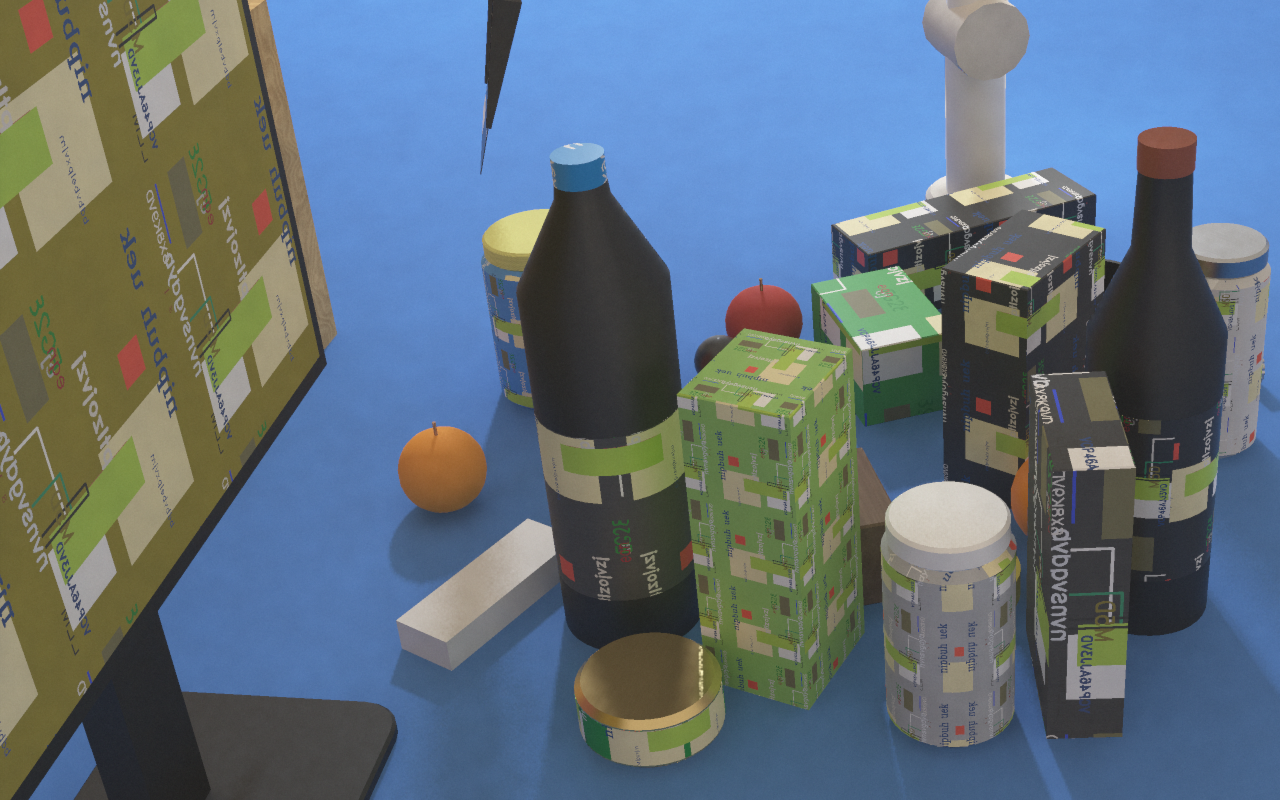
Q: How far does the block near column 482, row 597 lie from the point of view of this shot? Answer in feet. No need to be exact.
A: 4ft
Q: How far from the camera would you say the bottle near column 1165, row 386 is? Answer in feet. No need to be exact.
A: 3ft
Q: How far is the box near column 1011, row 336 from me, looking through this camera? Answer in feet. No need to be exact.
A: 4ft
Q: I want the one farther from the camera, the spot at pixel column 1242, row 199 or the spot at pixel column 502, row 283.
A: the spot at pixel column 1242, row 199
Q: What's the camera depth reading for the spot at pixel column 319, row 76? Answer in feet. No need to be exact.
A: 7ft
Q: Given 8ft, is the spot at pixel column 986, row 127 nearer the camera than that? True or false?
A: true
